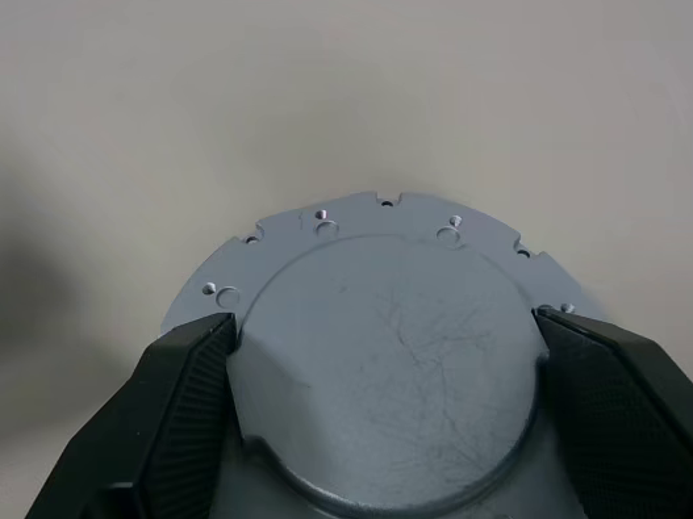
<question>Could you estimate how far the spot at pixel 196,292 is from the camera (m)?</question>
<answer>0.101</answer>
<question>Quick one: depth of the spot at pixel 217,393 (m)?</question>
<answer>0.082</answer>
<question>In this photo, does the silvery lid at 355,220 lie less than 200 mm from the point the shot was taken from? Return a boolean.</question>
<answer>True</answer>
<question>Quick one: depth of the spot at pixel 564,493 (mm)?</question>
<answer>81</answer>
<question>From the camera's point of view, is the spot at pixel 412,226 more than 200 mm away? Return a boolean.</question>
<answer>False</answer>
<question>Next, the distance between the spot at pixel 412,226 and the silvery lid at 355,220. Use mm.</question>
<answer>12</answer>
